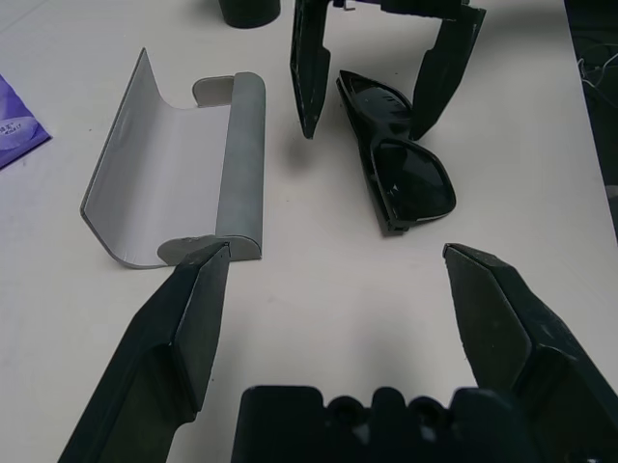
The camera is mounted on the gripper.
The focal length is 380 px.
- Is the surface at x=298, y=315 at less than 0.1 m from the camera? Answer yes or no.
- no
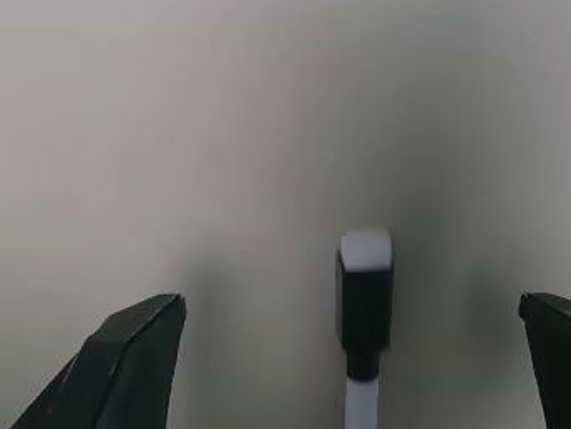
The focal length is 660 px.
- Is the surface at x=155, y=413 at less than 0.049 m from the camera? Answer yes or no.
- no
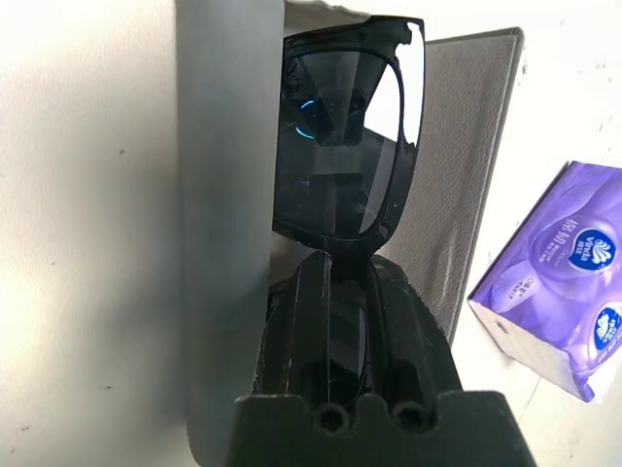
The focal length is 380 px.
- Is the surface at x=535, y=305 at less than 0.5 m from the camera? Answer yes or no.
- yes
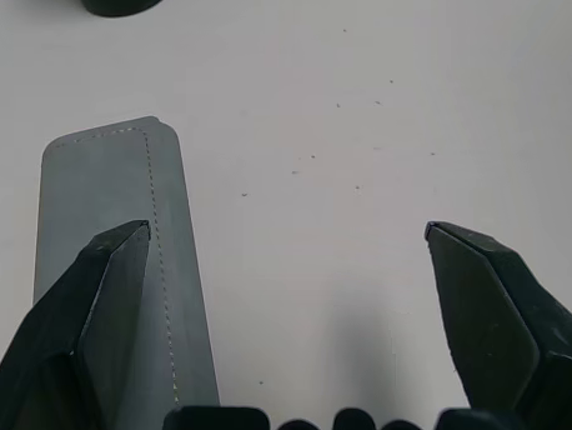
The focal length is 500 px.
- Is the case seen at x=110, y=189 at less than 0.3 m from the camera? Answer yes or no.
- yes
